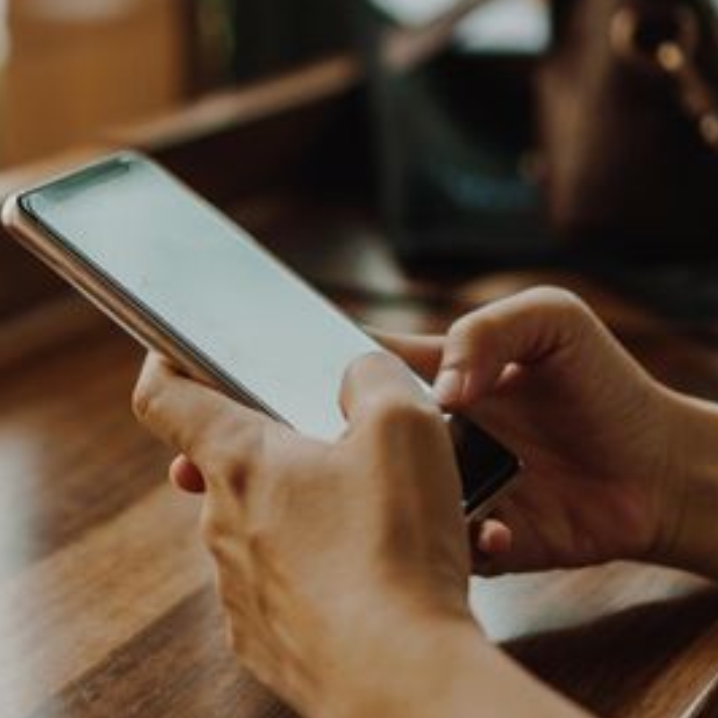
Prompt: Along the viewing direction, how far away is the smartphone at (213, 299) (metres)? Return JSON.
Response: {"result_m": 0.624}

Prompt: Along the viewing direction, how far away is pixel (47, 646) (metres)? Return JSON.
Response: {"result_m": 0.619}

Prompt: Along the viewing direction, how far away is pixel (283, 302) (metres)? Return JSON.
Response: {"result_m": 0.645}

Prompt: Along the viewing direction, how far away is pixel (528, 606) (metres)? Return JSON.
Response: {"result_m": 0.636}

